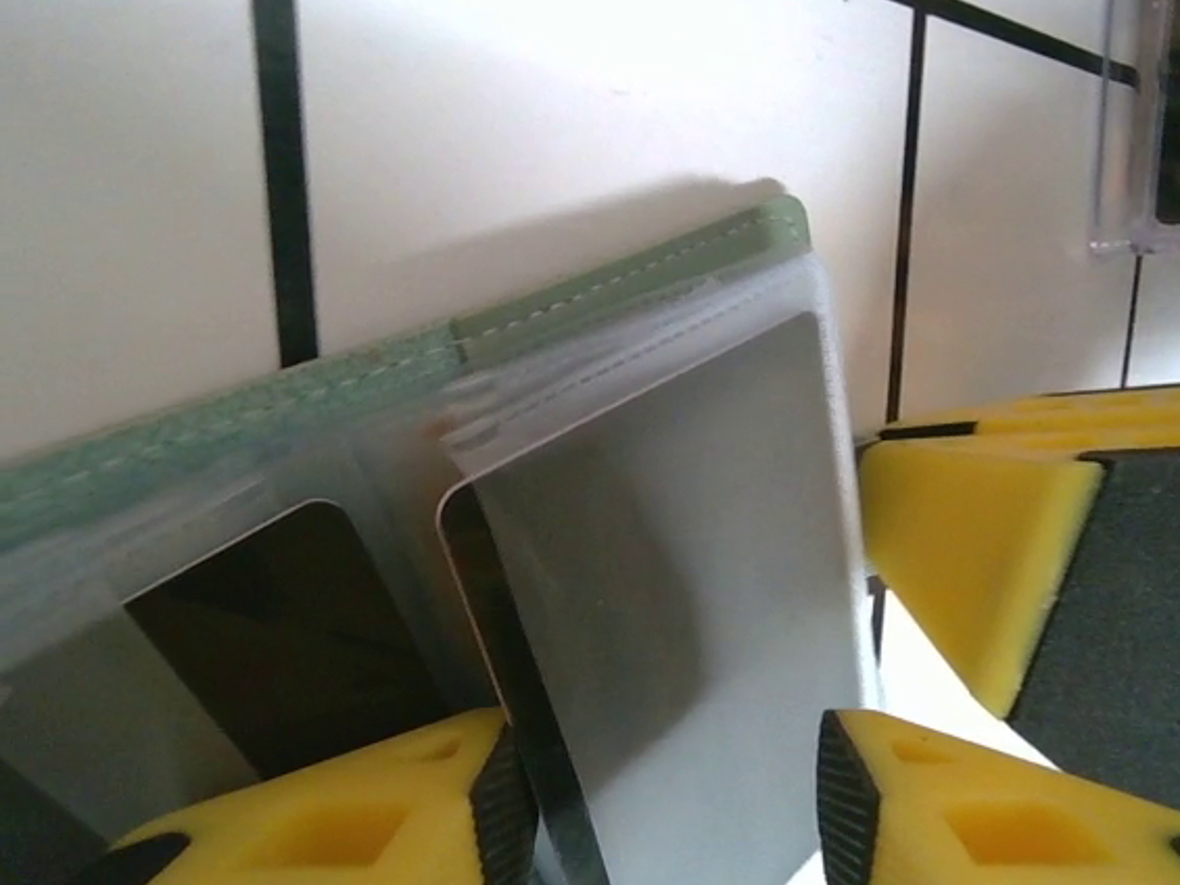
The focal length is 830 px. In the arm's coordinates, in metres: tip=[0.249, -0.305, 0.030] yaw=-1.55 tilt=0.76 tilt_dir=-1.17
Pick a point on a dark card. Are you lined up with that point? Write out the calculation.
Dark card: at (260, 629)
Spot straight below the gripper: (643, 724)
Error right in the picture ≈ -0.037 m
Error up in the picture ≈ 0.019 m
Picture right, in the arm's axes = (cos(yaw), sin(yaw)) = (cos(-1.55), sin(-1.55)) = (0.021, -1.000)
Picture up, in the arm's axes = (-sin(yaw), cos(yaw)) = (1.000, 0.021)
Move = error right × picture right + error up × picture up = -0.037 × (0.021, -1.000) + 0.019 × (1.000, 0.021) = (0.018, 0.037) m
Target = tip + move = (0.249, -0.305) + (0.018, 0.037) = (0.267, -0.268) m
Distance to move = √(0.018² + 0.037²) = 0.041 m
Lined up (within 0.02 m)? 0.041 ≥ 0.02, so no
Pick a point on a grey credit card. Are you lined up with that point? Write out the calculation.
Grey credit card: at (669, 566)
Spot straight below the gripper: (643, 724)
Error right in the picture ≈ 0.004 m
Error up in the picture ≈ 0.020 m
Picture right, in the arm's axes = (cos(yaw), sin(yaw)) = (cos(-1.55), sin(-1.55)) = (0.021, -1.000)
Picture up, in the arm's axes = (-sin(yaw), cos(yaw)) = (1.000, 0.021)
Move = error right × picture right + error up × picture up = 0.004 × (0.021, -1.000) + 0.020 × (1.000, 0.021) = (0.020, -0.004) m
Target = tip + move = (0.249, -0.305) + (0.020, -0.004) = (0.269, -0.309) m
Distance to move = √(0.020² + (-0.004)²) = 0.02040 m
Lined up (within 0.02 m)? 0.02040 ≥ 0.02, so no
